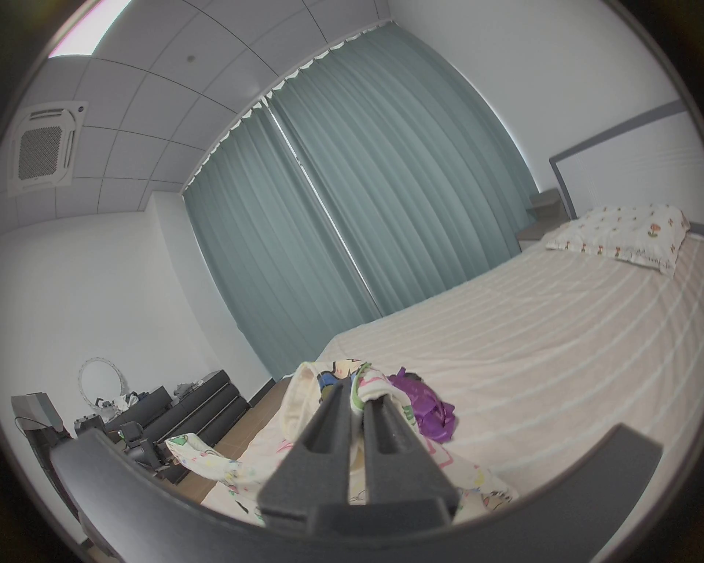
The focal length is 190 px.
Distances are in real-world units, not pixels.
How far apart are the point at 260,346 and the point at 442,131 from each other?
2.781 metres

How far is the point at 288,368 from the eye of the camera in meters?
2.032

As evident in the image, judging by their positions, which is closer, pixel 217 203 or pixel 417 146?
pixel 417 146

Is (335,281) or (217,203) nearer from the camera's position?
(335,281)

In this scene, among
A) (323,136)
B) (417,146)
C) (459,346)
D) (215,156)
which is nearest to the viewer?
(459,346)

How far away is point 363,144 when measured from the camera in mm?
1289

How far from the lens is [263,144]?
1.495 m

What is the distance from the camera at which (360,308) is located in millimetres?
1595

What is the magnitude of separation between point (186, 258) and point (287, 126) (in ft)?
6.025

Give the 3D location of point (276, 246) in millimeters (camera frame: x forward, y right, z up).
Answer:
(1693, -707, 330)

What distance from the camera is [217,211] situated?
5.965 ft

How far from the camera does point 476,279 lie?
1.001m

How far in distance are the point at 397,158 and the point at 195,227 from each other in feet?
8.207

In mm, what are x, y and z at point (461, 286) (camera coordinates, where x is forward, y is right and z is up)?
(1039, 657, -29)

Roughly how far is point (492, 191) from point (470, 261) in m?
0.572

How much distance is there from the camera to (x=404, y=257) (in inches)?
55.59

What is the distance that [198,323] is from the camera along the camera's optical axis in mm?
1664

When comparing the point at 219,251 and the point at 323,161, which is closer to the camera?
the point at 323,161

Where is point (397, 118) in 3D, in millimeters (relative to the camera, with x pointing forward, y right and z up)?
(1173, 354, 1272)

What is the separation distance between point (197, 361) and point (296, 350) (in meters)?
1.210

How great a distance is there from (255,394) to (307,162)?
97.96 inches

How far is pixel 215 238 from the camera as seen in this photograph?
6.239 ft

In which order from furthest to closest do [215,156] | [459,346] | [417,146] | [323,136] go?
[215,156], [323,136], [417,146], [459,346]
